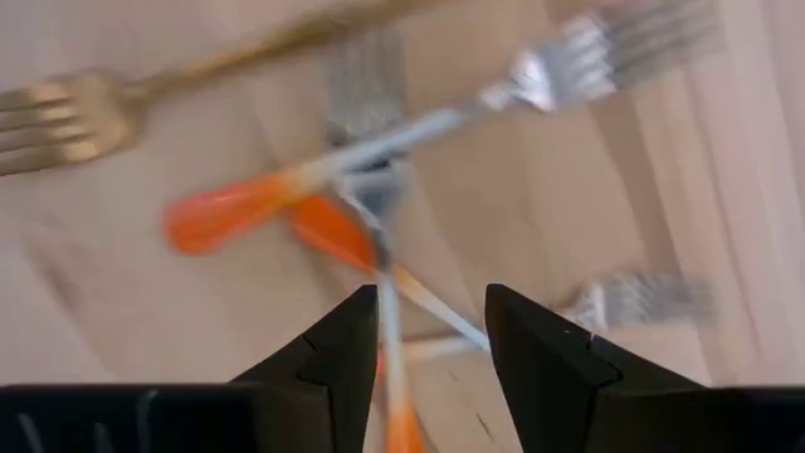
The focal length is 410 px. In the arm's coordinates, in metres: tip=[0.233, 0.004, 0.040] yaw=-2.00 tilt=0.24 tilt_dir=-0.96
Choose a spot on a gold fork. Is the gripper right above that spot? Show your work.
Gold fork: pixel (63, 126)
Spot straight below the gripper: (409, 255)
Error right in the image ≈ -0.118 m
Error up in the image ≈ 0.048 m
Image right, in the arm's axes = (cos(yaw), sin(yaw)) = (cos(-2.00), sin(-2.00)) = (-0.416, -0.909)
Image up, in the arm's axes = (-sin(yaw), cos(yaw)) = (0.909, -0.416)
Move = error right × image right + error up × image up = -0.118 × (-0.416, -0.909) + 0.048 × (0.909, -0.416) = (0.093, 0.087) m
Target = tip + move = (0.233, 0.004) + (0.093, 0.087) = (0.326, 0.091) m
Distance to move = √(0.093² + 0.087²) = 0.127 m
Lined up (within 0.02 m)? 0.127 ≥ 0.02, so no
